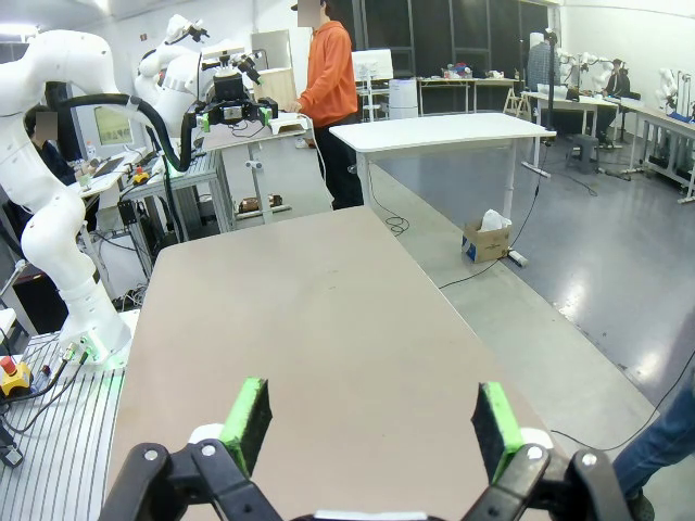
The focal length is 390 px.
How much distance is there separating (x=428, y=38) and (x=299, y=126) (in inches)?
172.30

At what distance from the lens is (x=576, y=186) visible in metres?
3.664

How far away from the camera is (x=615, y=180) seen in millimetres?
3802

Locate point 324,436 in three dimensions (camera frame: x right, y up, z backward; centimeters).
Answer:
(-3.1, -21.8, -48.8)

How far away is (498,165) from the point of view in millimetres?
4264

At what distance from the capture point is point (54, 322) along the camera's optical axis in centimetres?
201.7

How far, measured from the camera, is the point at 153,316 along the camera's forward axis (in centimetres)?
74.8

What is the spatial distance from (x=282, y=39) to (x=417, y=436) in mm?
5940

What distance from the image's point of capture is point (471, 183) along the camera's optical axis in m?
3.783

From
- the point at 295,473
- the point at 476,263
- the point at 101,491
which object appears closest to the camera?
the point at 295,473

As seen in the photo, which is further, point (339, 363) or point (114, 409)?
point (114, 409)

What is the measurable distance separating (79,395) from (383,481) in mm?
740

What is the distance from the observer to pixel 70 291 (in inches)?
28.81

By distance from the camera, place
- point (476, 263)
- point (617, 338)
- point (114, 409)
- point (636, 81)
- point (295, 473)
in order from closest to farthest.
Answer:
point (295, 473) → point (114, 409) → point (617, 338) → point (476, 263) → point (636, 81)

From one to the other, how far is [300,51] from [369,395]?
5848 millimetres

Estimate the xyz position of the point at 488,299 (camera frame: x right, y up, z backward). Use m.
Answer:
(0.834, -0.159, -2.218)

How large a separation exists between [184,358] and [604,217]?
3.575 meters

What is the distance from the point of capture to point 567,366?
5.502 feet

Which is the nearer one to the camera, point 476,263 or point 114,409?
point 114,409

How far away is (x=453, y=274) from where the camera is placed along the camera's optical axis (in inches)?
97.12

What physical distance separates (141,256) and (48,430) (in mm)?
1801

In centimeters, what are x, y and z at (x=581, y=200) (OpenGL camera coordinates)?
(230.3, 70.9, -333.4)

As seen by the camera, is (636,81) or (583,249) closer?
(583,249)
